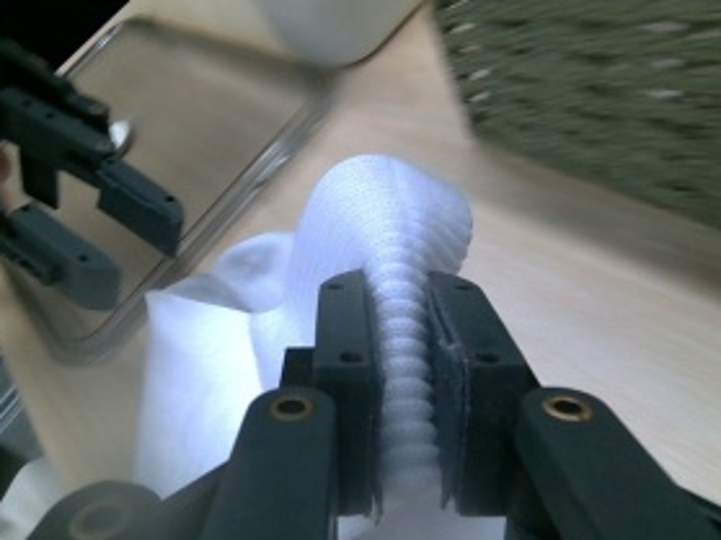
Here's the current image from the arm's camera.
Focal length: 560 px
viewer distance to point <378, 267> = 4.1 inches.
farther target (point <399, 197>, point <611, 251>) = Point <611, 251>.
closer: point <143, 430> or point <443, 489> = Point <443, 489>.
depth of point <337, 60> = 12.0 inches.
measured depth of point <127, 195> = 8.2 inches.
dist point <143, 430> to point <399, 197> = 6.6 inches.
Euclidean point <127, 195>–point <611, 251> = 6.8 inches.
